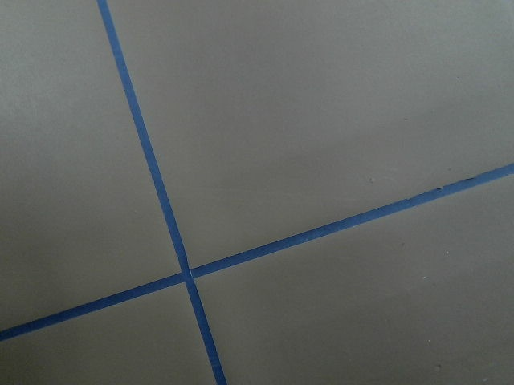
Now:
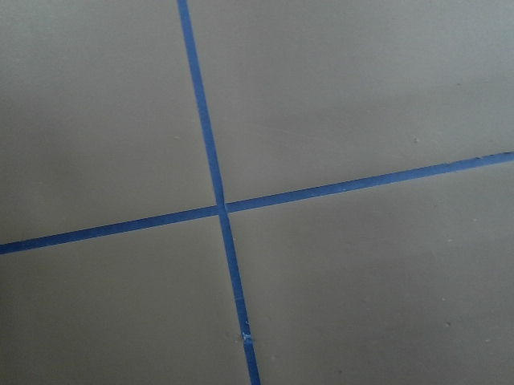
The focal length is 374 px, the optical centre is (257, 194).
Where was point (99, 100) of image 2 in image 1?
[40, 115]
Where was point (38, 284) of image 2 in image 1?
out of view
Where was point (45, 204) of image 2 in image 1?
out of view
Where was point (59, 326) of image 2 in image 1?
[6, 357]
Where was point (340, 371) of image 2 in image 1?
out of view
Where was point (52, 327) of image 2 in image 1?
out of view
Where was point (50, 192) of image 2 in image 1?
out of view
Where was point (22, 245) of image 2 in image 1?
out of view
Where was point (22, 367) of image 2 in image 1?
out of view
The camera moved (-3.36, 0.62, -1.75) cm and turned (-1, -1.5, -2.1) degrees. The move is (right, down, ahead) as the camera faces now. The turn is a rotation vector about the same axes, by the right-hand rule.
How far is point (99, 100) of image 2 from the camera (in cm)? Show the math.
In image 1: (40, 115)
Lens distortion: small
Corrected for the turn = (40, 115) rotated by (1, 1.5, 2.1) degrees = (55, 102)
Parallax in x = 55 - 99 = -44 px
Pixels from centre = 55 - 257 = -202 px
Depth = (focal length · move right - pixels from centre · move ahead) / parallax = (374 · (-3.36) - (-202) · (-1.75)) / (-44) = (-1256.64 - 353.5) / (-44) = -1610.14 / (-44) = 36.6 cm
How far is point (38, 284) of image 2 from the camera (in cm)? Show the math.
In image 1: out of view, so can't triangulate
Depth ≈ 37.1 cm
